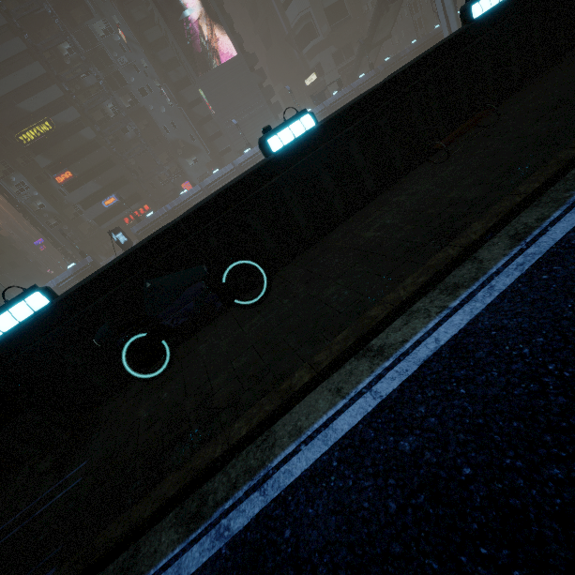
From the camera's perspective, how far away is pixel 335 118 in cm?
634

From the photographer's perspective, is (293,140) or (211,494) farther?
(293,140)

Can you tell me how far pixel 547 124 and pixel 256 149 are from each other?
45.7 meters

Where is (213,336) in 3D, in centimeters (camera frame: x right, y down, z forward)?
(-140, 93, 570)

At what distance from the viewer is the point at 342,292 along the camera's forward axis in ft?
15.0

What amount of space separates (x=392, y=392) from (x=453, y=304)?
1.23 meters

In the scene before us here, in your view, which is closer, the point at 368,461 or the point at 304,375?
the point at 368,461

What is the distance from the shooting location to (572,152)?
170 inches

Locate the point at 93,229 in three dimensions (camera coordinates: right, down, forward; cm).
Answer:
(-3280, -981, 5104)

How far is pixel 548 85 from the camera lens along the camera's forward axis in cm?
708

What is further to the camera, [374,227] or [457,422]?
[374,227]

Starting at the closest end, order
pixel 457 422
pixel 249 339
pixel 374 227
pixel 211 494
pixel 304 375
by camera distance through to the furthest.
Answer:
pixel 457 422
pixel 211 494
pixel 304 375
pixel 249 339
pixel 374 227

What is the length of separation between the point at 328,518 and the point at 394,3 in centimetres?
6594

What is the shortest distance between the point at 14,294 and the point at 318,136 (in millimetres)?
61077

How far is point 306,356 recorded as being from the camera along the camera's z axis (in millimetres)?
3809

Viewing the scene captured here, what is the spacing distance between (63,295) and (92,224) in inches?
2155

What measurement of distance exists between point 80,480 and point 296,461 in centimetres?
354

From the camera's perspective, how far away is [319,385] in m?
3.34

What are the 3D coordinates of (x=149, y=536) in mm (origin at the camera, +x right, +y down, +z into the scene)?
(-1353, 2442, 2927)

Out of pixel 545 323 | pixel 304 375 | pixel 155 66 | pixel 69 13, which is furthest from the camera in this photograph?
pixel 155 66

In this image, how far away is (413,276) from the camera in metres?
3.95

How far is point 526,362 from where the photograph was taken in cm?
236

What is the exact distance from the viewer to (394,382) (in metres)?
2.84
